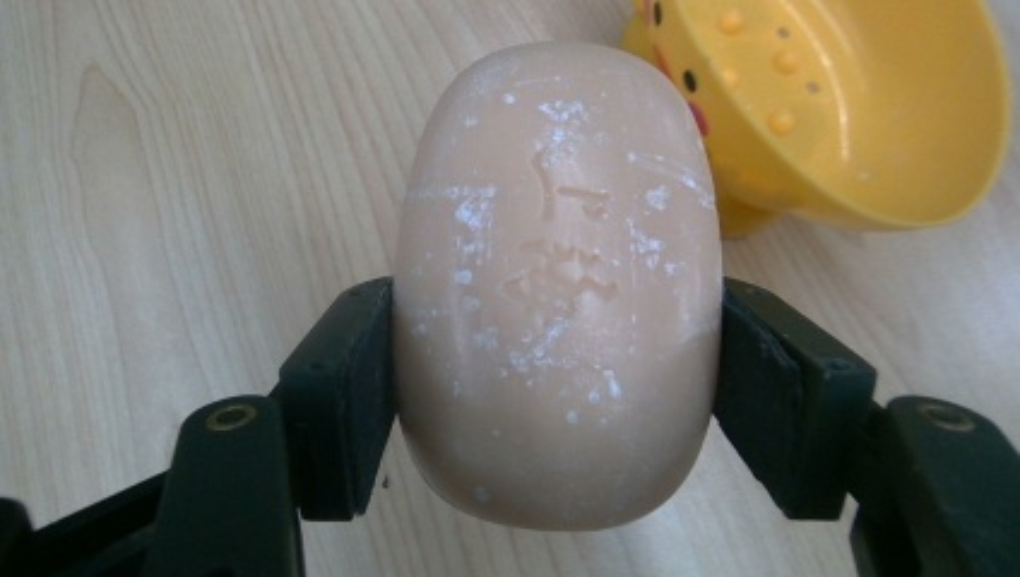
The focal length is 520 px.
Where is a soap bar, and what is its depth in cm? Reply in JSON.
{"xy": [556, 270], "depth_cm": 7.3}
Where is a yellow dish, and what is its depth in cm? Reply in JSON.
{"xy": [845, 90], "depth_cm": 15.9}
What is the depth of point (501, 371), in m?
0.074
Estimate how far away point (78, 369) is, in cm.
15.7
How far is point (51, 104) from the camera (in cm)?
17.7
